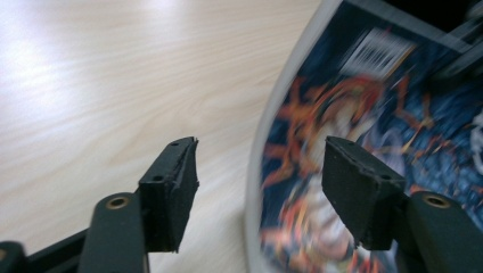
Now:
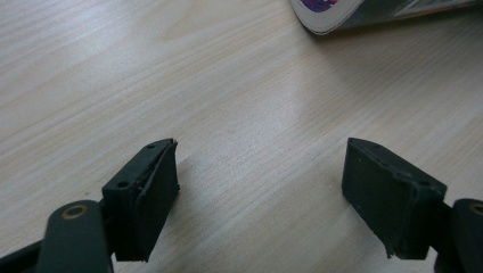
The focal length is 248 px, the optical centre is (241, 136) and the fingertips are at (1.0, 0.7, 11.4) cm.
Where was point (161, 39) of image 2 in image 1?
[106, 165]
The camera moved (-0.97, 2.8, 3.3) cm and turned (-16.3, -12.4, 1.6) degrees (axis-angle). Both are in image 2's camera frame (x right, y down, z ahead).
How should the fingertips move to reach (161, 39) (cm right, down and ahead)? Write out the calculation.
In image 1: (106, 165)
Lens distortion: small
With the camera's turn undone = (106, 165) rotated by (16.3, 12.4, -1.6) degrees = (169, 97)
Disparity in y = 97 - 39 = 58 px
Pixels from centre = 97 - 136 = -39 px
Depth = (focal length × move down - pixels from centre × move ahead) / disparity = (248 × 2.8 - (-39) × 3.3) / 58 = (694.4 - (-128.7)) / 58 = 823.1 / 58 = 14.2 cm
Right of the camera = (x - centre x) × depth / focal length = (161 - 241) × 14.2 / 248 = -4.6 cm
Down from the camera = (y - centre y) × depth / focal length = (39 - 136) × 14.2 / 248 = -5.6 cm
From the fingertips = (right, down, depth) - fingertips = (-4.6, -5.6, 14.2) - (1.0, 0.7, 11.4) = (-5.6, -6.3, 2.8) cm
Is that point where the fingertips would close? no
